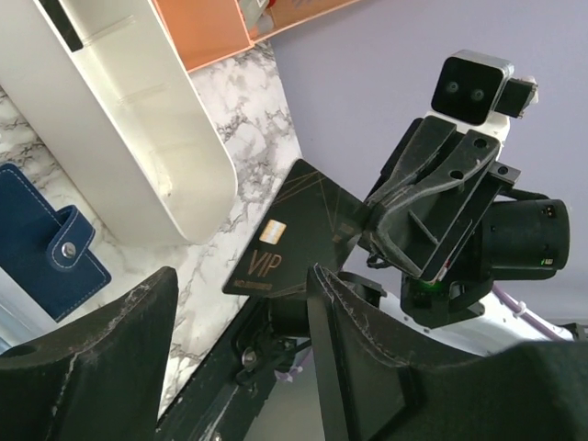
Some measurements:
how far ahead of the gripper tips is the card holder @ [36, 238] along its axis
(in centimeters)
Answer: Roughly 7.1cm ahead of the tips.
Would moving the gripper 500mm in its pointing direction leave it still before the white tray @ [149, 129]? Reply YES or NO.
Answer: NO
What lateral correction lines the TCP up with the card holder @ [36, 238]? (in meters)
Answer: Around 0.133m left.
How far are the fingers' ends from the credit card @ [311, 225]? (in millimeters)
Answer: It's 35mm.
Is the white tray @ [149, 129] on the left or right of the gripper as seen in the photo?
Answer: Left, as far as I can tell.
